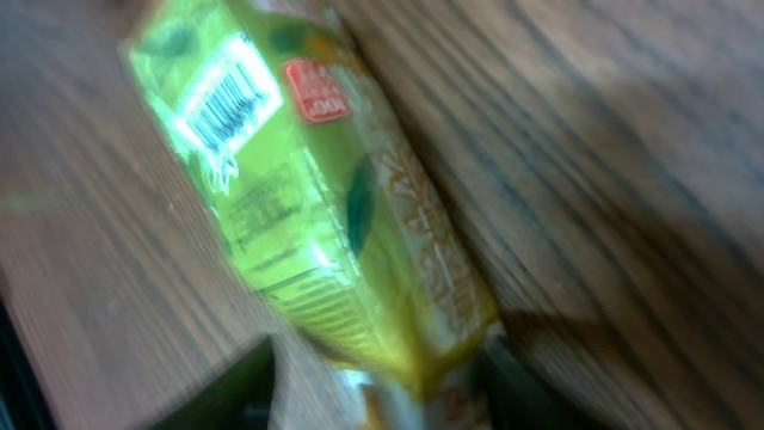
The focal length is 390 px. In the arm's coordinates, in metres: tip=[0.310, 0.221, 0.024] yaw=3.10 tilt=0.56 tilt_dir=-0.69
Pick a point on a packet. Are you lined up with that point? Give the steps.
Packet: pixel (264, 96)
Spot straight below the gripper: (377, 355)
Error right in the image ≈ -0.018 m
Error up in the image ≈ 0.060 m
Image right, in the arm's axes = (cos(yaw), sin(yaw)) = (cos(3.10), sin(3.10)) = (-0.999, 0.042)
Image up, in the arm's axes = (-sin(yaw), cos(yaw)) = (-0.042, -0.999)
Move = error right · image right + error up · image up = -0.018 · (-0.999, 0.042) + 0.060 · (-0.042, -0.999) = (0.015, -0.061) m
Goal = tip + move = (0.310, 0.221) + (0.015, -0.061) = (0.325, 0.160) m
Length of the move = √(0.015² + (-0.061)²) = 0.063 m
Lined up (within 0.02 m)? 0.063 ≥ 0.02, so no
